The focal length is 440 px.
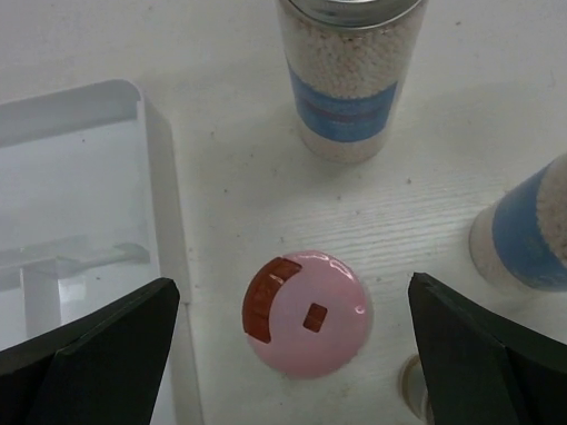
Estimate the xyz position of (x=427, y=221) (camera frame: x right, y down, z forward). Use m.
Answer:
(0.089, 0.006, 0.266)

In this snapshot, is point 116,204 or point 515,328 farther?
point 116,204

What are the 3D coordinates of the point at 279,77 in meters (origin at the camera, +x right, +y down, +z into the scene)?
(-0.002, -0.091, 0.301)

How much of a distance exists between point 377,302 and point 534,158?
134 millimetres

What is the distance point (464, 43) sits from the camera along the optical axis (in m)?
0.291

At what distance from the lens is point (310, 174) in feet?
0.925

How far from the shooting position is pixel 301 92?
21.2cm

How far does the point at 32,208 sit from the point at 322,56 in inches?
9.01

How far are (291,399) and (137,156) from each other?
18.4cm

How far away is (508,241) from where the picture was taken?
0.200m

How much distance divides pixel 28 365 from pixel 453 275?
0.232 meters

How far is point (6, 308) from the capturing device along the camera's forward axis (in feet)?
0.921

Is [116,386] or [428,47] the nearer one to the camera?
[116,386]

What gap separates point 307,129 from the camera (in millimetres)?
253

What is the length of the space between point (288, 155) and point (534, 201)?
0.505 feet

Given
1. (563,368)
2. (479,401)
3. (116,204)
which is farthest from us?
(116,204)

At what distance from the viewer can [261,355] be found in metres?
0.157

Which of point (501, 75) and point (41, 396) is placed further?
point (501, 75)

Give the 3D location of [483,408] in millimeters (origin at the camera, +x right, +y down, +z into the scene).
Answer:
(40, 40, 85)

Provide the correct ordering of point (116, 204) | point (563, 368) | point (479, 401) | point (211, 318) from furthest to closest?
point (116, 204), point (211, 318), point (479, 401), point (563, 368)

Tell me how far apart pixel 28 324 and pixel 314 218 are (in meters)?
0.175

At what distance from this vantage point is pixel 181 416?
228 millimetres

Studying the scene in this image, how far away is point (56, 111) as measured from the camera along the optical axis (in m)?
0.287
